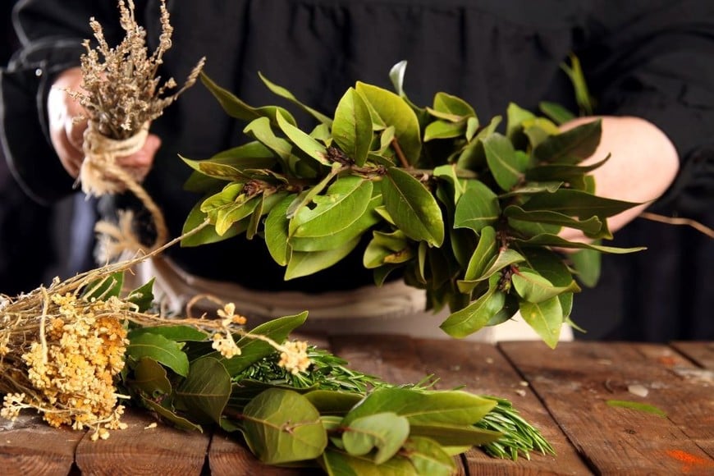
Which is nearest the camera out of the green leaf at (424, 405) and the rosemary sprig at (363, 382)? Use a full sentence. Of the two, the green leaf at (424, 405) and the rosemary sprig at (363, 382), the one nearest the camera is the green leaf.
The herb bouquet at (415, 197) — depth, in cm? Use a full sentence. The camera sees the herb bouquet at (415, 197) at a depth of 91.4cm.
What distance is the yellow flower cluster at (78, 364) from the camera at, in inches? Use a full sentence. The estimated depth of the yellow flower cluster at (78, 364) from the camera is 34.0in.
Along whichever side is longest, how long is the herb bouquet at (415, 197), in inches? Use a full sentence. The actual length of the herb bouquet at (415, 197) is close to 13.6in.
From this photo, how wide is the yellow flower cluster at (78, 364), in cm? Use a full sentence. Measured across, the yellow flower cluster at (78, 364) comes to 6.8cm.
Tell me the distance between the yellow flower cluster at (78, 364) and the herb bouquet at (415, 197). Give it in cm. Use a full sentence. The real-world distance between the yellow flower cluster at (78, 364) and the herb bouquet at (415, 197) is approximately 26.4cm.
